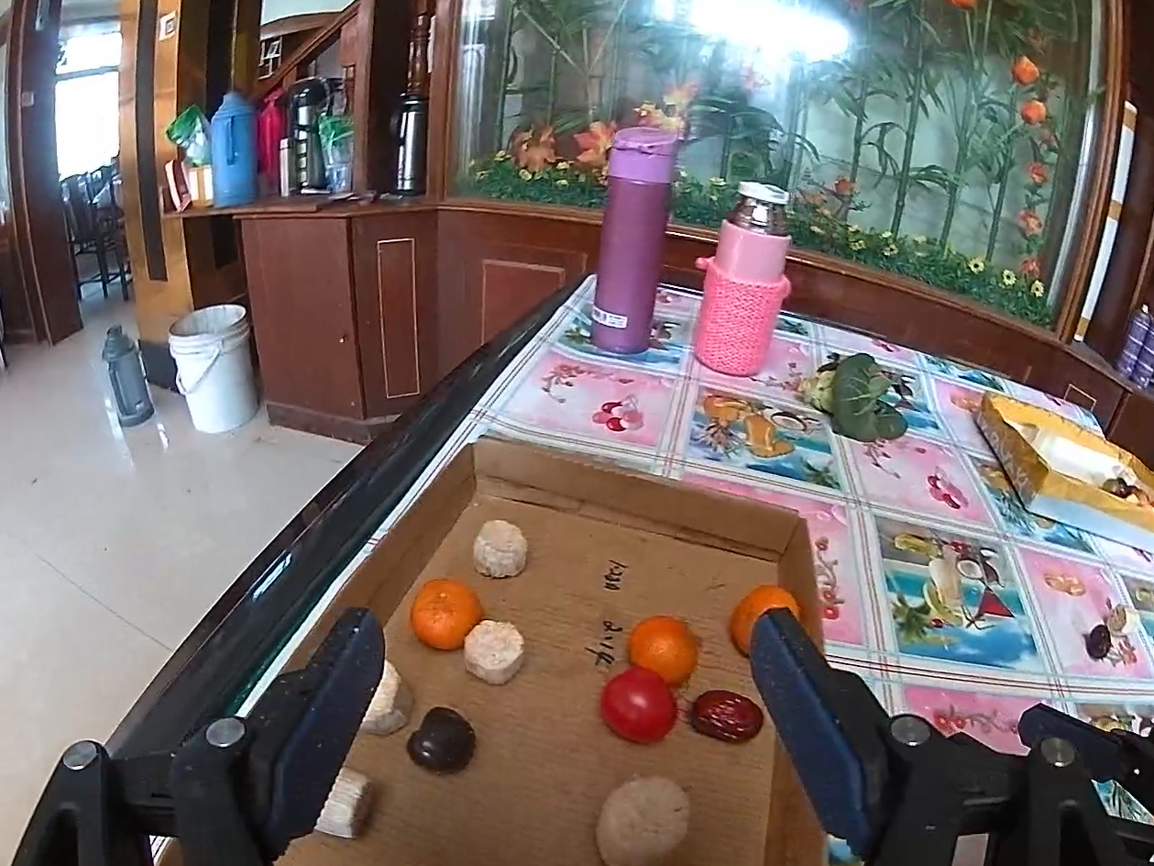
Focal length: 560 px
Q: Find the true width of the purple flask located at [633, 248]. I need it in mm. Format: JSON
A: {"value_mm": 60}
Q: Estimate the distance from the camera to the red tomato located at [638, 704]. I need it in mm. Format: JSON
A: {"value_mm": 206}
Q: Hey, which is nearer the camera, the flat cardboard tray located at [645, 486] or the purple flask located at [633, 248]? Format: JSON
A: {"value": "flat cardboard tray"}
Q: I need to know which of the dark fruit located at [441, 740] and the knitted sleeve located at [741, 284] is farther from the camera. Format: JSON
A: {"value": "knitted sleeve"}
